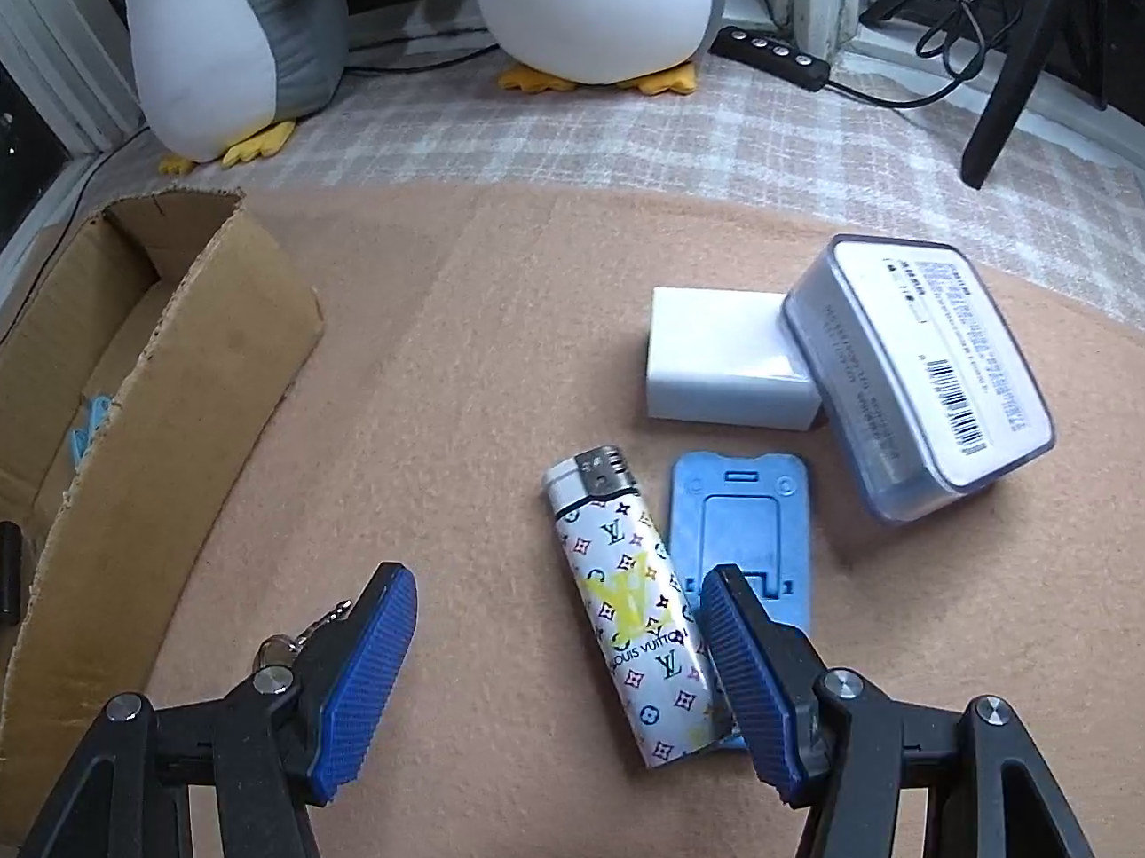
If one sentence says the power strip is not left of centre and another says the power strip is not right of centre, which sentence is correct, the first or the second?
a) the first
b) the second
a
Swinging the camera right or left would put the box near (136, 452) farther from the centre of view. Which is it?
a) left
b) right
b
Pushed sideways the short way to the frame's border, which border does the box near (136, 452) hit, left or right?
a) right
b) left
b
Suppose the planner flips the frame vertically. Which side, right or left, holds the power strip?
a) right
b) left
a
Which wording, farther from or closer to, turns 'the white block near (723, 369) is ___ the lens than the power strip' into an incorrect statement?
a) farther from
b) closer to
a
